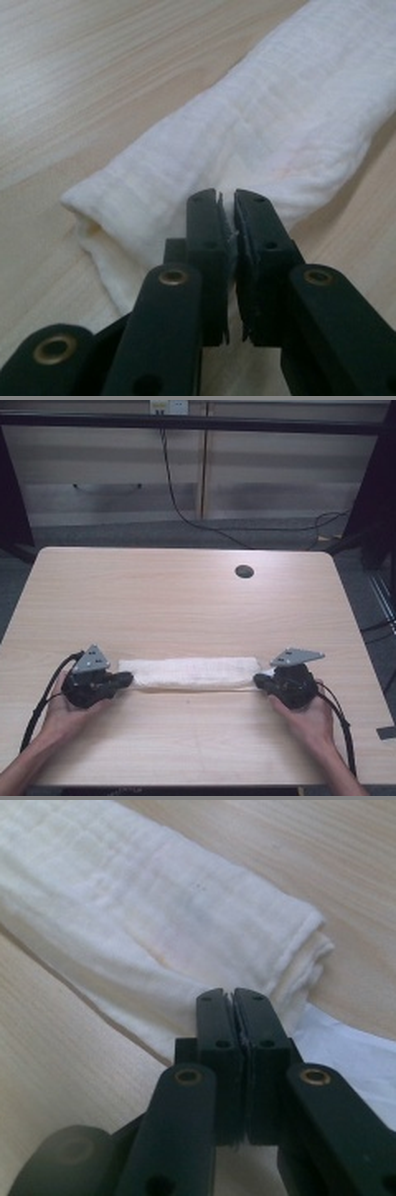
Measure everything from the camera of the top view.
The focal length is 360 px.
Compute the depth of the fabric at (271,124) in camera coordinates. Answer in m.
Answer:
0.140
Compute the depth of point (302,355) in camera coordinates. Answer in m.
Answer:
0.067
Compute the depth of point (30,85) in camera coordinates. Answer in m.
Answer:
0.162
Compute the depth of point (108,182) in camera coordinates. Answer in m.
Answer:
0.108
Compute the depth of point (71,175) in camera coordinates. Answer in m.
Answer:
0.135
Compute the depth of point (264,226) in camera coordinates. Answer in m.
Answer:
0.082
